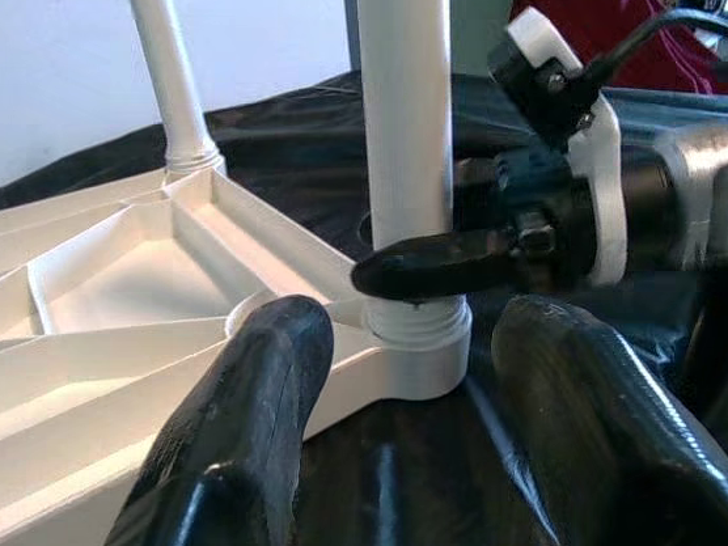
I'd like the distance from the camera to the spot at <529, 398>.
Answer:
Approximately 86mm
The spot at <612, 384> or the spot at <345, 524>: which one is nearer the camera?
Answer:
The spot at <612, 384>
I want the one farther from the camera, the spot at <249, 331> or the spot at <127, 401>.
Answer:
The spot at <127, 401>
